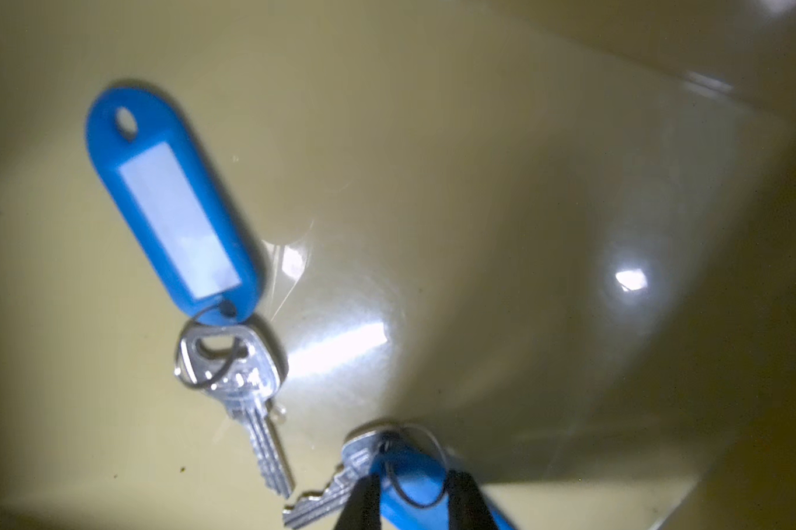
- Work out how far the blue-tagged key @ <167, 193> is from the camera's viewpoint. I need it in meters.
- 0.080 meters
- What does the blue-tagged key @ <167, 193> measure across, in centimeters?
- 2.1 centimeters
